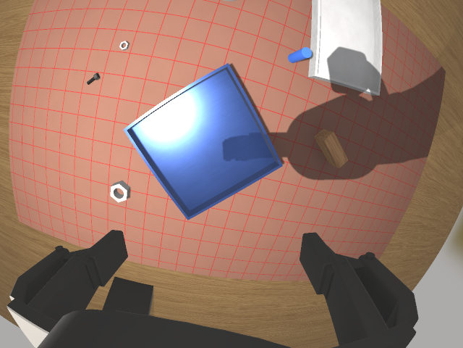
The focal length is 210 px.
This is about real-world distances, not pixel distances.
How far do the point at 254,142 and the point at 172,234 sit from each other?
280 mm

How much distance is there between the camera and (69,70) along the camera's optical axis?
0.31m

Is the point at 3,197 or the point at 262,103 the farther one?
the point at 3,197

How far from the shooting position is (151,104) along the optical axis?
36.9 centimetres

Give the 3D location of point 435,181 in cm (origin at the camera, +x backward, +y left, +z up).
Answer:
(-168.8, -244.1, -9.1)

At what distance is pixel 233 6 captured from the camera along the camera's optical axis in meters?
0.32

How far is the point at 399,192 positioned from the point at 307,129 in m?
0.43

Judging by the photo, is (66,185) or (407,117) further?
(407,117)

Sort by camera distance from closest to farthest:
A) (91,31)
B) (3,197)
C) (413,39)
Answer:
(91,31) < (413,39) < (3,197)

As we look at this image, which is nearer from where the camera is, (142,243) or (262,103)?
(262,103)

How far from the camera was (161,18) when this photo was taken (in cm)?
31.3

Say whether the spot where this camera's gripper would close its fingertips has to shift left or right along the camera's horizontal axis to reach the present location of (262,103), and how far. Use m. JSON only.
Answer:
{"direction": "right", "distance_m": 0.074}

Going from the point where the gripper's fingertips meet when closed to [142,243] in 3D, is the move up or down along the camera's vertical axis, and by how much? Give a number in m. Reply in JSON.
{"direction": "down", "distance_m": 0.130}

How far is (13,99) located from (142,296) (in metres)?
1.63

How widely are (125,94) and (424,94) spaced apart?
0.83 meters

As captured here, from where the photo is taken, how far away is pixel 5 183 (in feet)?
3.53

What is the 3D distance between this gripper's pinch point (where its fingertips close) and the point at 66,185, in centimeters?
47.7

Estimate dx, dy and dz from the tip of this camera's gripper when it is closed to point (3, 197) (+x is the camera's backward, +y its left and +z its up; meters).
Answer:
(-0.999, 2.084, -0.176)

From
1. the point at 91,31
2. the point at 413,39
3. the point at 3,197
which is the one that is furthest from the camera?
the point at 3,197

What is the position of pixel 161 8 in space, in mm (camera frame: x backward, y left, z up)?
(-305, 135, 320)

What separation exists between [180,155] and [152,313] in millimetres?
2080

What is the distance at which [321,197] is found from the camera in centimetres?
49.0

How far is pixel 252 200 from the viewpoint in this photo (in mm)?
466

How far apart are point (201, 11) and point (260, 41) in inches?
5.13

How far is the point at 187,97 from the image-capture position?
37.2 centimetres

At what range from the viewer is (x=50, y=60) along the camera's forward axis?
29.4 centimetres

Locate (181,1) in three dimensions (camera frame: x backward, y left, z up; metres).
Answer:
(-0.306, 0.097, 0.333)
